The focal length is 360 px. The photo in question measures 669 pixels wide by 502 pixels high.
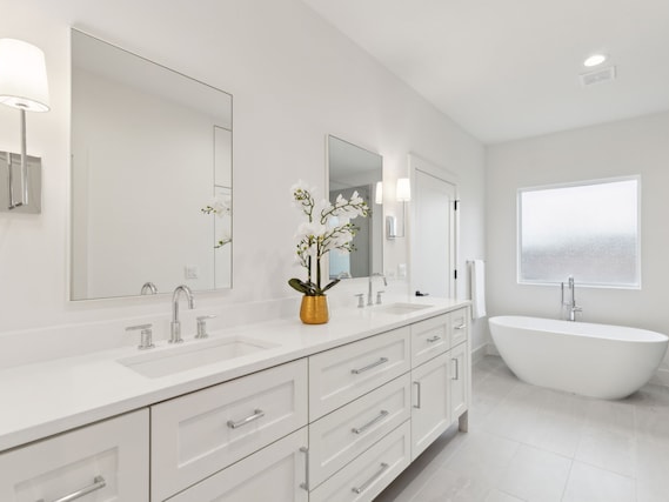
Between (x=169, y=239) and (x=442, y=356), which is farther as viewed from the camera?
(x=442, y=356)

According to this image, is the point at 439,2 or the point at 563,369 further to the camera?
the point at 563,369

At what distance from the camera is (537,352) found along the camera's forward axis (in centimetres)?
326

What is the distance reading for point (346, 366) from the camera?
1445mm

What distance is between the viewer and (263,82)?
1.87 meters

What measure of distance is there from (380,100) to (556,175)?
2604 millimetres

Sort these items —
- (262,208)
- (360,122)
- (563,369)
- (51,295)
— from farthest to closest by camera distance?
(563,369), (360,122), (262,208), (51,295)

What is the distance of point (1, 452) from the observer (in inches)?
26.8

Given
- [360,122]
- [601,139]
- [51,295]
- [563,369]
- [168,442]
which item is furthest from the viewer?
[601,139]

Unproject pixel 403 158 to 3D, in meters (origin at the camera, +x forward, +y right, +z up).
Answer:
(2.97, 0.58, 0.77)

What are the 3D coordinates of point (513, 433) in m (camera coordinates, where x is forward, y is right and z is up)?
(2.46, 1.25, -1.27)

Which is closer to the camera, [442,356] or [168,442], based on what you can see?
[168,442]

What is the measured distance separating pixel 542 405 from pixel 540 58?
2717mm

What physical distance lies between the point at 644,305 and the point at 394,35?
358 centimetres

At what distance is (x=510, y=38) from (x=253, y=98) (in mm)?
1789

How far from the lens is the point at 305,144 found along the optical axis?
209cm

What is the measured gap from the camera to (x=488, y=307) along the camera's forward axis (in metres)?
4.54

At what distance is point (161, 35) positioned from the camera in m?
1.48

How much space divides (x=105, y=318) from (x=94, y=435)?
2.03 ft

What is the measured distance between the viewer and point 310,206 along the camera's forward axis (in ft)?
6.00

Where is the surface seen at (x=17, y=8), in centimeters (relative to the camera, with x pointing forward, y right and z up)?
(115, -98, 75)

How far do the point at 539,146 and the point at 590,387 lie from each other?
2.69 metres

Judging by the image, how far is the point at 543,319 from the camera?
13.1 ft
